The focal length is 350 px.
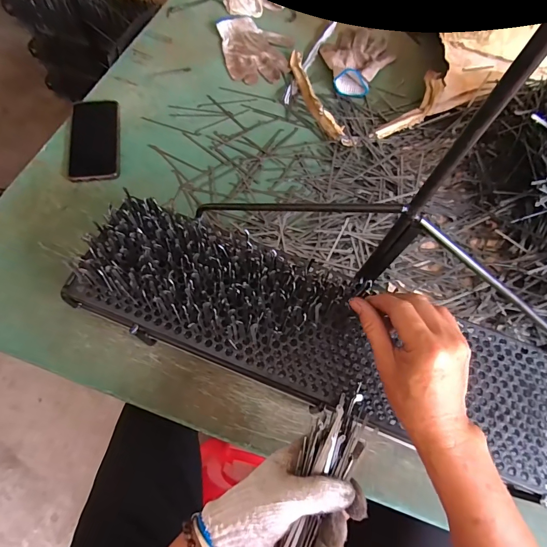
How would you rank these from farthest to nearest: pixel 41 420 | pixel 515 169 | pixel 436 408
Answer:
1. pixel 41 420
2. pixel 515 169
3. pixel 436 408

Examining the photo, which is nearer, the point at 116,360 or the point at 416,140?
the point at 116,360

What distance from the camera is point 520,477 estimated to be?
335 millimetres

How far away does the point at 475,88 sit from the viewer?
0.62 m

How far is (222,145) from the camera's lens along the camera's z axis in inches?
23.46

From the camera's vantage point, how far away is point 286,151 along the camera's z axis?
1.968 feet

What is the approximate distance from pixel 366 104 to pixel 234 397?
56.5cm

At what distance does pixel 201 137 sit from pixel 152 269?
338mm

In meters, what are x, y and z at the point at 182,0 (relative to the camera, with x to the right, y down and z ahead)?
(-0.199, -0.594, 0.765)

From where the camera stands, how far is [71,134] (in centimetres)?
57.6

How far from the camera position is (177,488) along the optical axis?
46.3 cm

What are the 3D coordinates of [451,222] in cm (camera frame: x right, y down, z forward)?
(28.0, -7.9, 55.1)

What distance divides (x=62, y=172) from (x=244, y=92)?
344mm

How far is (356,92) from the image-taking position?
2.168ft

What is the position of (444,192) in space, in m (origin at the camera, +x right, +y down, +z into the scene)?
(0.280, -0.133, 0.574)

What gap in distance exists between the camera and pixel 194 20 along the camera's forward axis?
72.8 centimetres

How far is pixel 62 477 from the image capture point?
3.030ft

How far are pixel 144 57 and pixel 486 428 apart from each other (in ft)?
2.65

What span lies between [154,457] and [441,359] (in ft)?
1.34

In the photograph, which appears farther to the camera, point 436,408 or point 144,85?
point 144,85

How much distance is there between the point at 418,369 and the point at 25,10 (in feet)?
5.29

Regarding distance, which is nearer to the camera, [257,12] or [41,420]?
[257,12]

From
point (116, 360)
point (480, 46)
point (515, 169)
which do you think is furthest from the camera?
point (480, 46)
